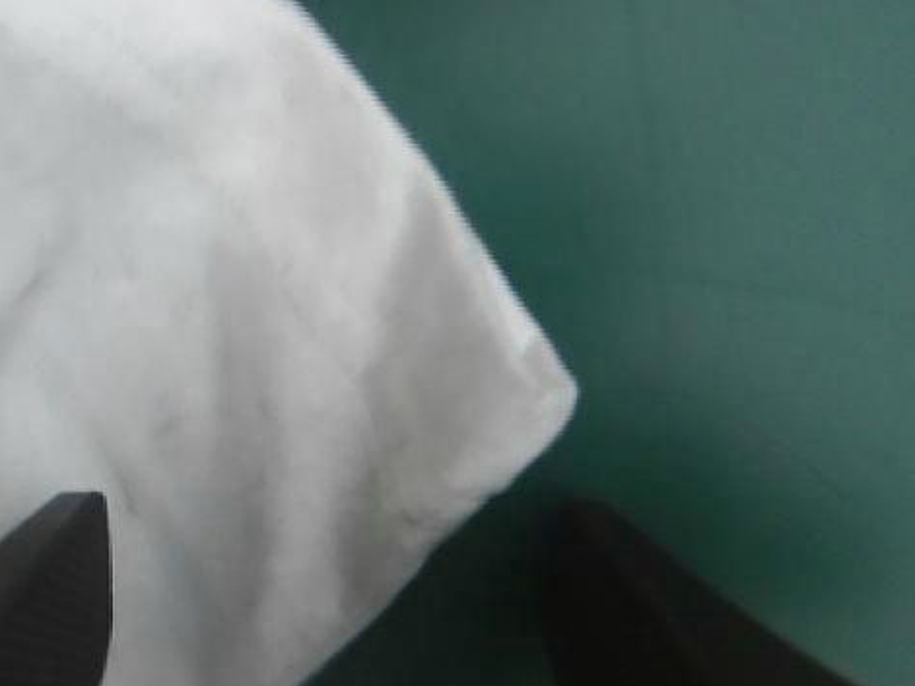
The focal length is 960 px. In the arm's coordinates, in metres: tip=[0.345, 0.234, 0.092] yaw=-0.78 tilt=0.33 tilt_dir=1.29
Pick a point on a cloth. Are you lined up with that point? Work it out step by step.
Cloth: pixel (67, 220)
Going straight down, the gripper lands at: (341, 545)
Error right in the image: about -0.040 m
Error up in the image: about 0.043 m
Image right, in the arm's axes = (cos(yaw), sin(yaw)) = (cos(-0.78), sin(-0.78)) = (0.711, -0.703)
Image up, in the arm's axes = (-sin(yaw), cos(yaw)) = (0.703, 0.711)
Move = error right * image right + error up * image up = -0.040 * (0.711, -0.703) + 0.043 * (0.703, 0.711) = (0.002, 0.059) m
Target = tip + move = (0.345, 0.234) + (0.002, 0.059) = (0.347, 0.293) m
Distance to move = sqrt(0.002^2 + 0.059^2) = 0.059 m
Lined up (within 0.02 m)? 0.059 >= 0.02, so no
